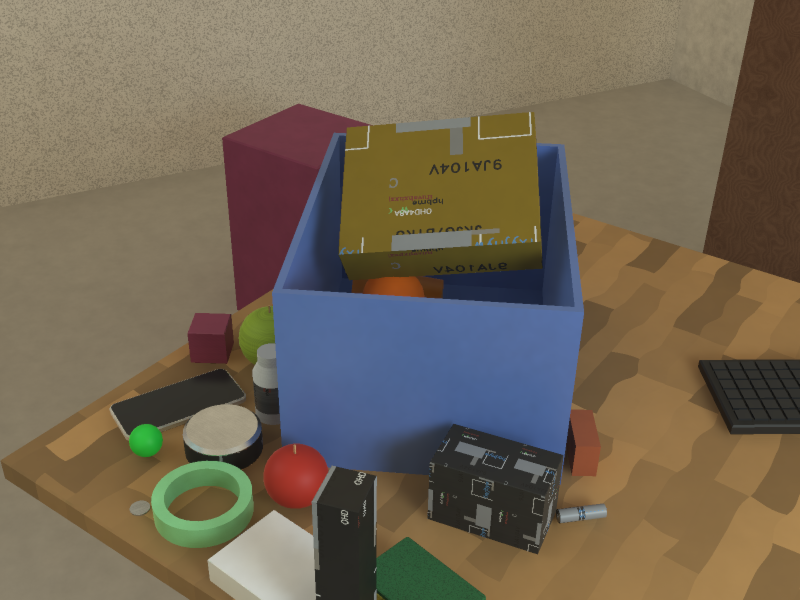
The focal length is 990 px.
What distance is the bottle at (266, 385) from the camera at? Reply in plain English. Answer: As far as I can tell, the bottle at (266, 385) is 109.9 centimetres from the camera.
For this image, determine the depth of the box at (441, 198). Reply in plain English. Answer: The estimated depth of the box at (441, 198) from the camera is 109.2 centimetres.
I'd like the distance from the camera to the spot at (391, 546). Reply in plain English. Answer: Seen from the camera, the spot at (391, 546) lies at a depth of 97.4 centimetres.
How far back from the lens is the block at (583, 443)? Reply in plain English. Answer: From the viewpoint of this photo, the block at (583, 443) is 104.6 centimetres away.
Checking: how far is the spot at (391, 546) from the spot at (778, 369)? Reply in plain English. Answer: The vector from the spot at (391, 546) to the spot at (778, 369) has a length of 55.0 centimetres.
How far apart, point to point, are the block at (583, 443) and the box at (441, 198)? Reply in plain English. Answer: The block at (583, 443) and the box at (441, 198) sit about 30.7 centimetres from each other.
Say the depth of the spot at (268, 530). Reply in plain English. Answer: The spot at (268, 530) lies at roughly 95.0 centimetres from the camera.
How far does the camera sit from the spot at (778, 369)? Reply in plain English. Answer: The spot at (778, 369) has a depth from the camera of 120.8 centimetres.
